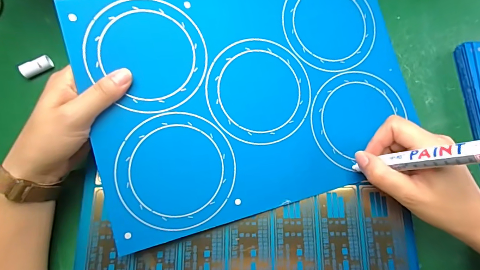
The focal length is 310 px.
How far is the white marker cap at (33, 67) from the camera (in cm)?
33.3
